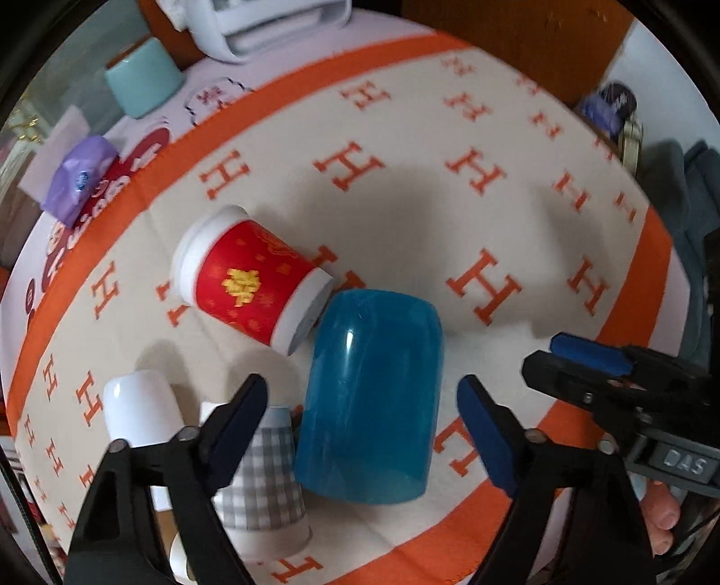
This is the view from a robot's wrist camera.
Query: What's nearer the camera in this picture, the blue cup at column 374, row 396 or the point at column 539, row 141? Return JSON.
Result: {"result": "blue cup at column 374, row 396"}
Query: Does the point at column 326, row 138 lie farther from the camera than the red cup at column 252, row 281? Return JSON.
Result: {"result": true}
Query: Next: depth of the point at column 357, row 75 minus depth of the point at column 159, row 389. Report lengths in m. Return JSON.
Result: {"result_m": 0.109}
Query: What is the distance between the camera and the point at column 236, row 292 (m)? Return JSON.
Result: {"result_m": 0.128}
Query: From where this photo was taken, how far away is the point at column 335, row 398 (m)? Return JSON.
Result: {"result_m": 0.118}
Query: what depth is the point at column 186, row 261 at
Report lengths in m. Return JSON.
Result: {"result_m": 0.125}
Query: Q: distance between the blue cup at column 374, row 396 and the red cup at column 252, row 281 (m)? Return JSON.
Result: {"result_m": 0.079}
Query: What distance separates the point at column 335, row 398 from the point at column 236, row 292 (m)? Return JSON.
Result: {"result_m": 0.070}
